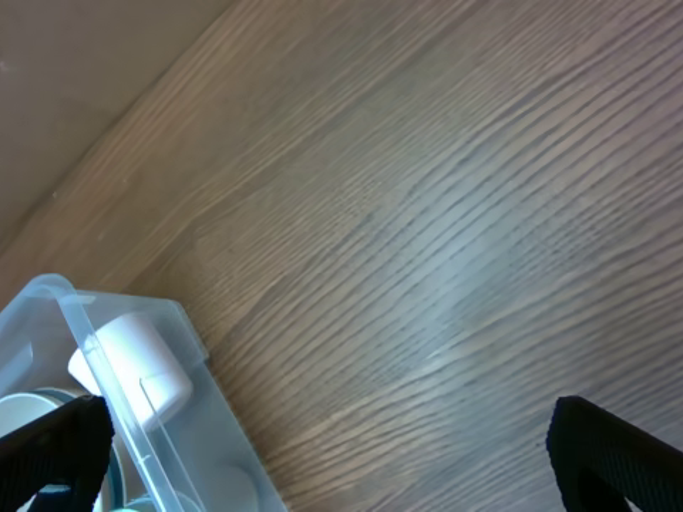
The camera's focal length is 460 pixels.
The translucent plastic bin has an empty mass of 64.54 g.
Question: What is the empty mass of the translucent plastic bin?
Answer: 64.54 g

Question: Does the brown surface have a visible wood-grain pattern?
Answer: Yes, it does.

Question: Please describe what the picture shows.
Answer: The picture shows a brown wood-grain surface with a translucent plastic bin holding white items at the lower left, and two dark gripper fingers at the lower edges.

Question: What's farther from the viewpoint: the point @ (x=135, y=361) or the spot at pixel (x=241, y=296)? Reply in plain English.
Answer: Between the point @ (x=135, y=361) and the spot at pixel (x=241, y=296), the one lying at greater depth is the spot at pixel (x=241, y=296).

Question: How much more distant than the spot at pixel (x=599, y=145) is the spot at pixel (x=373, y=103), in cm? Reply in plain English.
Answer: The additional distance from the camera to the spot at pixel (x=373, y=103), beyond the spot at pixel (x=599, y=145), is 6.1 cm.

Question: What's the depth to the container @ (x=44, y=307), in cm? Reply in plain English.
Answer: The container @ (x=44, y=307) is at a depth of 34.2 cm.

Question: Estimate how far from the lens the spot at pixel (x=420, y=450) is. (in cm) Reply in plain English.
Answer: The spot at pixel (x=420, y=450) sits 35.7 cm from the camera.

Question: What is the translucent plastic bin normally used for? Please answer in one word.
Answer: Storage

